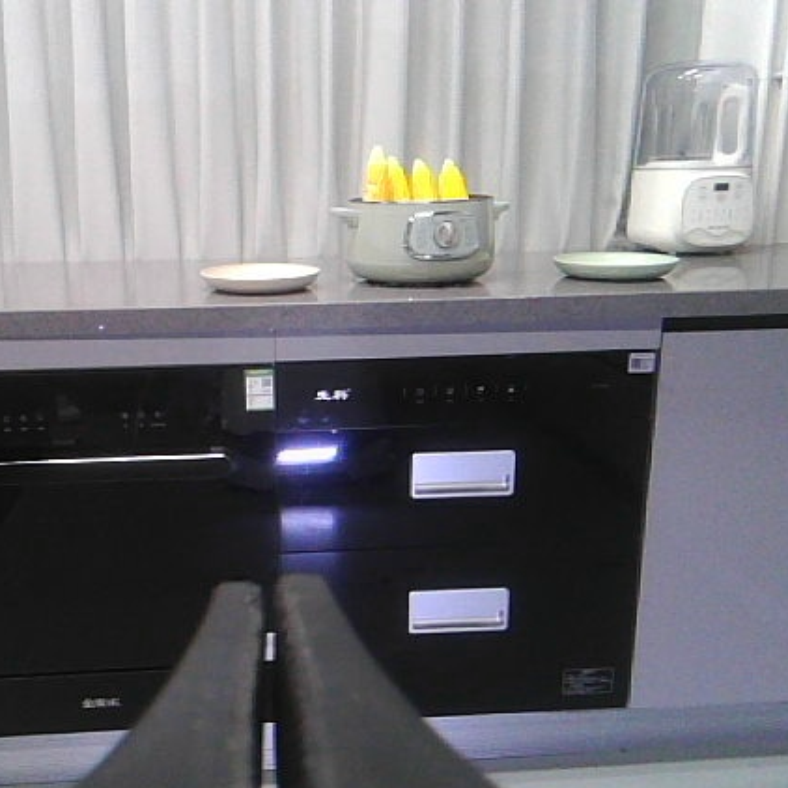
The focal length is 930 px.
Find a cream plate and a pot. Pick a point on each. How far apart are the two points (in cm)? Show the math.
Cream plate: pixel (281, 271), depth: about 157.5 cm
Pot: pixel (439, 241), depth: about 143.1 cm
Offset across the image: about 24.4 cm
Depth offset = 157.5 - 143.1 = 14.4 cm
Straight-line distance = sqrt(offset across the image^2 + depth offset^2) = sqrt(24.4^2 + 14.4^2) = 28.3 cm
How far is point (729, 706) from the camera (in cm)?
159.0
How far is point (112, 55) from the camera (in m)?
1.870
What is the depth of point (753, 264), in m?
1.672
